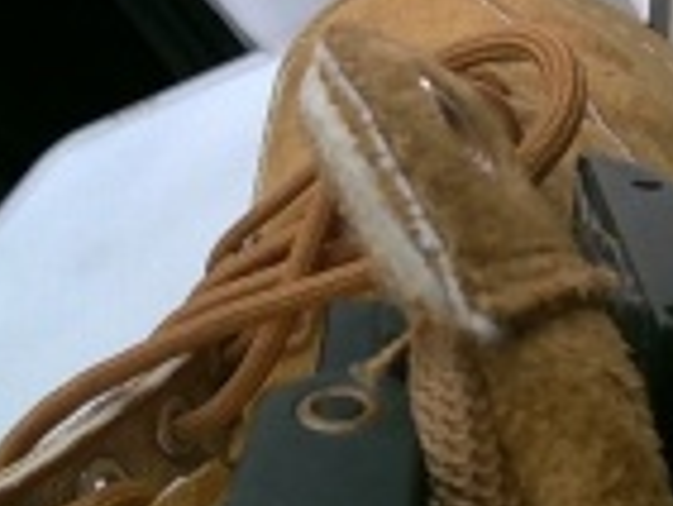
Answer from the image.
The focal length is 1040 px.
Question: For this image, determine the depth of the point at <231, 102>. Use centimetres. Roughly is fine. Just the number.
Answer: 49

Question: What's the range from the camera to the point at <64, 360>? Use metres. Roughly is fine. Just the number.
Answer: 0.40

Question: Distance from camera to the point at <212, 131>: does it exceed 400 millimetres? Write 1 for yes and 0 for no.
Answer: 1

